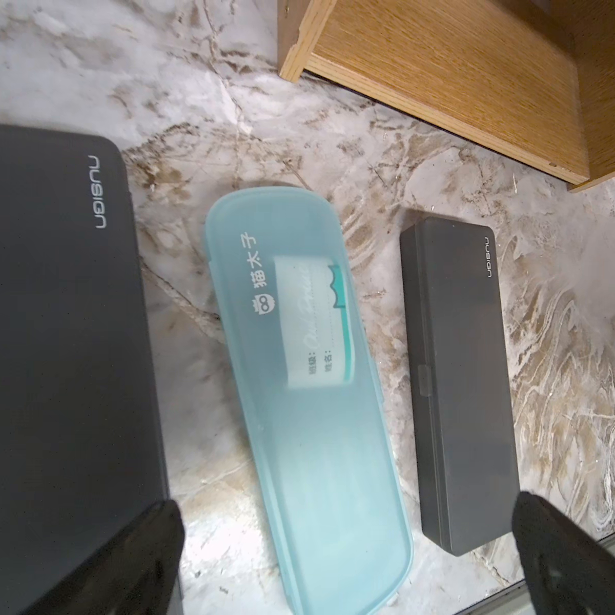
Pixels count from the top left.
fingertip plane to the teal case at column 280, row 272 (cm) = 10.1
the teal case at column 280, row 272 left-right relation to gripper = left
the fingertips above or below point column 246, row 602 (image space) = above
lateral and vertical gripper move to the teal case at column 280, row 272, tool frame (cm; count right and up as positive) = -3.4, 3.0
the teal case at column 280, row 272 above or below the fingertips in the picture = above
